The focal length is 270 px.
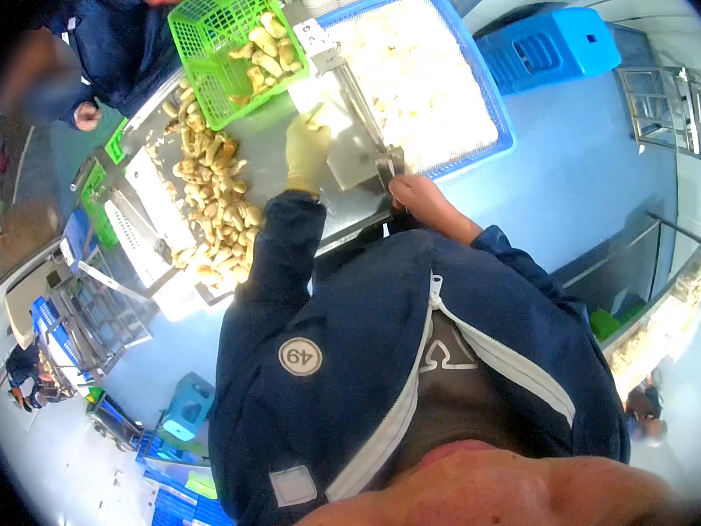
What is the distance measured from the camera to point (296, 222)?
38.1 cm

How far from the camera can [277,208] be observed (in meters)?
0.380

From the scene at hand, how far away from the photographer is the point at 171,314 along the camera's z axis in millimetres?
992

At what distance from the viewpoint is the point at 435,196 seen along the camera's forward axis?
399 mm

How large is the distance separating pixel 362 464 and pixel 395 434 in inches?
1.01

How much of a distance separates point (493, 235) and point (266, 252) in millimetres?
326

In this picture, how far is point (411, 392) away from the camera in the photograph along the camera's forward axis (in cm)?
14.0

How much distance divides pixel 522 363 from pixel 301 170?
388 millimetres

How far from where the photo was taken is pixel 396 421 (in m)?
0.128

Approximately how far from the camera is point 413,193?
402 millimetres

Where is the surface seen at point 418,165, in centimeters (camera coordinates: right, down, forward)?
(19.2, -28.1, 72.3)

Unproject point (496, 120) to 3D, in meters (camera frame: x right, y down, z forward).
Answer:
(0.430, -0.434, 0.642)

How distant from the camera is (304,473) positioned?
0.396 feet

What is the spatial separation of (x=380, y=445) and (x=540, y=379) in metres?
0.100

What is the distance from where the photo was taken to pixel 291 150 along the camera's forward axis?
422 millimetres

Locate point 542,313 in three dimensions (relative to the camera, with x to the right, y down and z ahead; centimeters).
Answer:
(17.4, 4.7, 19.7)
